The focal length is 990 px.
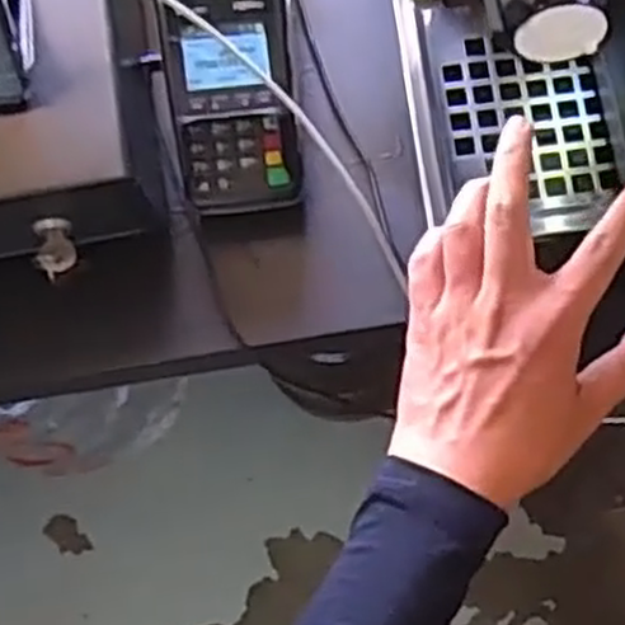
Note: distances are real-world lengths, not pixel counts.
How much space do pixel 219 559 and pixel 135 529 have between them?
0.441ft

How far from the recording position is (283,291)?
638mm

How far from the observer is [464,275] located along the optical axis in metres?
0.471

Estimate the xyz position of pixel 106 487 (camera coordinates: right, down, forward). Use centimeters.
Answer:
(-30.3, 26.5, 155.3)

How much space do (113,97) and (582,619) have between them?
1.138 metres

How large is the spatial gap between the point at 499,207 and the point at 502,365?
0.074 metres

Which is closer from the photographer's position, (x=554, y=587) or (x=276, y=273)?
(x=276, y=273)

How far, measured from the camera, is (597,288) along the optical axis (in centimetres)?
45.6

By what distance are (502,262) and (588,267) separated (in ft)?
0.134

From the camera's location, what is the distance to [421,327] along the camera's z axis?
48.2cm

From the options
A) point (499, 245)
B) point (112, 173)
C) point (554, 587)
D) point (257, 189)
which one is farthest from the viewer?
point (554, 587)

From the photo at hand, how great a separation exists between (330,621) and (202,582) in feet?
3.832

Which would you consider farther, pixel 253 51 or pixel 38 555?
pixel 38 555

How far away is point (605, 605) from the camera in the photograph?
4.657ft

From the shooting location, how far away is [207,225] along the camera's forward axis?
63.0 centimetres

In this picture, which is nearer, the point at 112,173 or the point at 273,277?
the point at 112,173

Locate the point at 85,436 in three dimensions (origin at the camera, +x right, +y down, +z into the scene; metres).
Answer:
(-0.298, 0.168, 1.393)

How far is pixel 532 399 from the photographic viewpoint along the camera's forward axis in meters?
0.445

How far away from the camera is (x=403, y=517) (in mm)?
420

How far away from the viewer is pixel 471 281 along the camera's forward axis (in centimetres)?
46.9

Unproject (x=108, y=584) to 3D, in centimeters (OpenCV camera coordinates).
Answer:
(-29.7, 40.8, 153.2)

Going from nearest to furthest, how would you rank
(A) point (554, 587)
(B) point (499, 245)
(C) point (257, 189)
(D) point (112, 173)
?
(B) point (499, 245) → (D) point (112, 173) → (C) point (257, 189) → (A) point (554, 587)

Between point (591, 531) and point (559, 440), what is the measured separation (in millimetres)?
1079
